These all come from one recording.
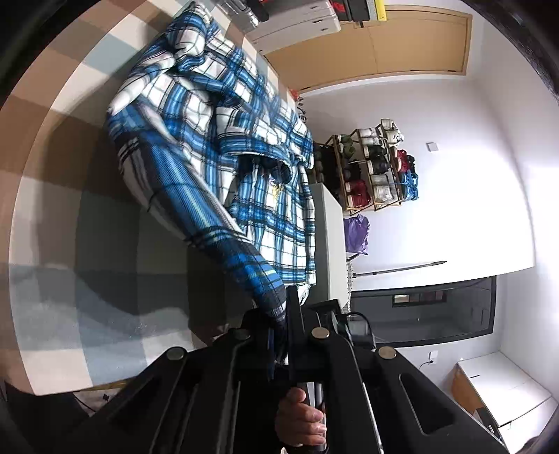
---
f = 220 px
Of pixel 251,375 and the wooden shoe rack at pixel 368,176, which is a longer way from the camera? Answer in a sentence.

Comparing pixel 251,375 with the wooden shoe rack at pixel 368,176, the object at greater depth is the wooden shoe rack at pixel 368,176.

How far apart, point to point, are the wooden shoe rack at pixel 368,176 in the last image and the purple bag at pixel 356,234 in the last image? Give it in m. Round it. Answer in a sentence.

In the real scene, the wooden shoe rack at pixel 368,176 in the last image and the purple bag at pixel 356,234 in the last image are separated by 0.5 m, point to point.

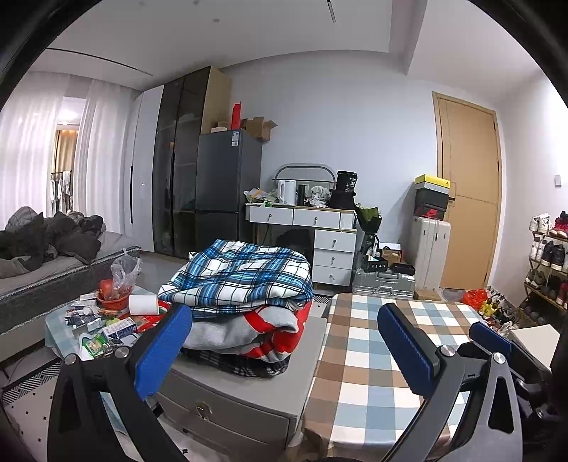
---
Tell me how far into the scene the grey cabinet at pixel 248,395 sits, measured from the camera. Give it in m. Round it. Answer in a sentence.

The grey cabinet at pixel 248,395 lies at roughly 0.3 m from the camera.

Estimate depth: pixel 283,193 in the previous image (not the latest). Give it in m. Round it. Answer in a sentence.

The camera sees pixel 283,193 in the previous image (not the latest) at a depth of 0.5 m.

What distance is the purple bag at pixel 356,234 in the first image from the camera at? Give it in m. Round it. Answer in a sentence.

Looking through the camera, the purple bag at pixel 356,234 in the first image is about 1.5 m away.

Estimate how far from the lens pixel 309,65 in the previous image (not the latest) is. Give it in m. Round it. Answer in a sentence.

The range from the camera to pixel 309,65 in the previous image (not the latest) is 1.6 m.

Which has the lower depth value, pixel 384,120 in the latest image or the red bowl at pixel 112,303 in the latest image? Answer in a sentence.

When pixel 384,120 in the latest image and the red bowl at pixel 112,303 in the latest image are compared by distance to the camera, the closer is the red bowl at pixel 112,303 in the latest image.

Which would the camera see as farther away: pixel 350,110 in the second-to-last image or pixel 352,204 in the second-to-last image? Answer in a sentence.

Comparing how far pixel 350,110 in the second-to-last image and pixel 352,204 in the second-to-last image are from the camera, the farther is pixel 350,110 in the second-to-last image.

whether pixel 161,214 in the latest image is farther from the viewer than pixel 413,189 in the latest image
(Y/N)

Y

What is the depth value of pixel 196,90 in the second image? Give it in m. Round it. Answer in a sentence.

The picture puts pixel 196,90 in the second image at a depth of 1.8 m.

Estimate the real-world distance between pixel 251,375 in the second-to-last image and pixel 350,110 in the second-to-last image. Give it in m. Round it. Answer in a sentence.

As the crow flies, pixel 251,375 in the second-to-last image to pixel 350,110 in the second-to-last image is 2.4 m.

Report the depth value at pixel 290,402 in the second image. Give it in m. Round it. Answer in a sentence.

Pixel 290,402 in the second image sits 0.3 m from the camera.

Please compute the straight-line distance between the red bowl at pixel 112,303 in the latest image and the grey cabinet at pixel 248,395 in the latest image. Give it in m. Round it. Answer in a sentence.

The direct distance between the red bowl at pixel 112,303 in the latest image and the grey cabinet at pixel 248,395 in the latest image works out to 0.6 m.

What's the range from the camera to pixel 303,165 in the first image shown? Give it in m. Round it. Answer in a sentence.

The camera's distance to pixel 303,165 in the first image shown comes out to 0.6 m.

